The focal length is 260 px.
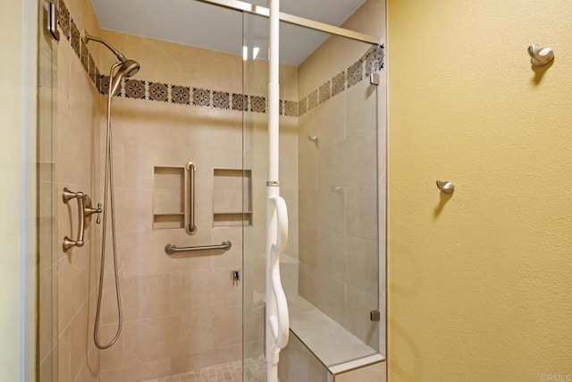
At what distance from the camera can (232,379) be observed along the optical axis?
5.82 ft

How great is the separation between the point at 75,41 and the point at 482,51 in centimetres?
163

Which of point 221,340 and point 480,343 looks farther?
point 221,340

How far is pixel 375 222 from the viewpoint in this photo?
53.1 inches

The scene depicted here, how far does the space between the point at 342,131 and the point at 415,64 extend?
0.42 m

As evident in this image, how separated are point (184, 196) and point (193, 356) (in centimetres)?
112

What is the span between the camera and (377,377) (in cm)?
127

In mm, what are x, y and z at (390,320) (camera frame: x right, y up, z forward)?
(510, -634, 1281)

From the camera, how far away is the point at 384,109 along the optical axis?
130 centimetres

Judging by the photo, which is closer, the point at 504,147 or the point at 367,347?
the point at 504,147

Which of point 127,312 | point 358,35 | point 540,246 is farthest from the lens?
point 127,312

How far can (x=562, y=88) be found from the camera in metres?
0.69

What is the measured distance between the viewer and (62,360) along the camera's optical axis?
1007mm

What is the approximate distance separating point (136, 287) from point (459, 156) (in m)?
1.94

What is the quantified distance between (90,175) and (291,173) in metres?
1.12

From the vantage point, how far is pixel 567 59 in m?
0.68

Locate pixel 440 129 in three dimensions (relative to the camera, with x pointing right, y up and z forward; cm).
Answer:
(61, 24, 103)

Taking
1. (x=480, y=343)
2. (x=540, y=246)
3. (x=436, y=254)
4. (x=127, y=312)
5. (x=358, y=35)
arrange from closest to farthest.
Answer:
(x=540, y=246) → (x=480, y=343) → (x=436, y=254) → (x=358, y=35) → (x=127, y=312)

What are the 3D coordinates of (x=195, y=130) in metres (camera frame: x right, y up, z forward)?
(-0.64, 0.43, 1.84)

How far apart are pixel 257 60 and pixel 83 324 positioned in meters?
1.54

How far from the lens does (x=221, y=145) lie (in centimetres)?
190

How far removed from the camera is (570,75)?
2.21 ft
